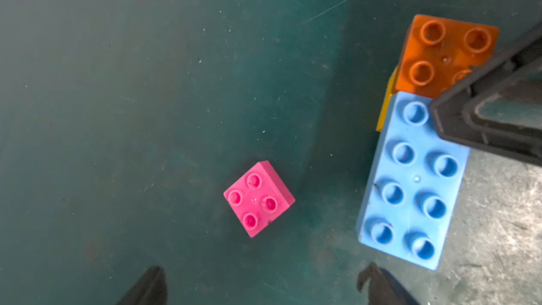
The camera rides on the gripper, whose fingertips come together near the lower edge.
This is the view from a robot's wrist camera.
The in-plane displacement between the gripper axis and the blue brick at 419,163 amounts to 6 cm to the right and 2 cm up.
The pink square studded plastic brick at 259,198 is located 8 cm from the end effector's fingertips.
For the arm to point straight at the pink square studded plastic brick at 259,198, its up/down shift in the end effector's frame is 3 cm down.
